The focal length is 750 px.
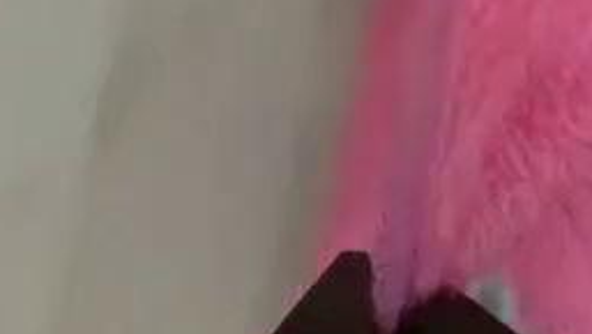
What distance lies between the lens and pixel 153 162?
0.16 m

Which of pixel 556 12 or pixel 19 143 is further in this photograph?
pixel 19 143

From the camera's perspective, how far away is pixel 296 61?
6.19 inches

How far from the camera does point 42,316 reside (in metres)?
0.17

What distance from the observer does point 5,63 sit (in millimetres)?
170

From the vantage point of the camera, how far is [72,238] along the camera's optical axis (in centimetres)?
16.8

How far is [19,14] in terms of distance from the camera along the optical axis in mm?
169

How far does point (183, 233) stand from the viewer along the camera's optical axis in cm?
16.3

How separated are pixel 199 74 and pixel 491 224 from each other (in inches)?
2.70

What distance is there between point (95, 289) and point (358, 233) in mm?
60

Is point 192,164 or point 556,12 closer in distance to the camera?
point 556,12

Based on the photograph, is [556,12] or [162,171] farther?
[162,171]

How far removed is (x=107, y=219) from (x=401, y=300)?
95 mm

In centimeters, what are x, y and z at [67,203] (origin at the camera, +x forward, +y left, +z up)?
(16.8, 5.1, -0.8)

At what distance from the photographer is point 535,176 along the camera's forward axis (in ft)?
0.46

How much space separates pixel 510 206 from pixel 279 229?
48mm

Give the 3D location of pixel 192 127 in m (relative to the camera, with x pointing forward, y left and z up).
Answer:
(0.162, 0.022, 0.008)

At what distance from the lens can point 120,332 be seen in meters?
0.17

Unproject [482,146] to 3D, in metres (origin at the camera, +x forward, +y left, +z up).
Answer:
(0.141, -0.035, 0.004)
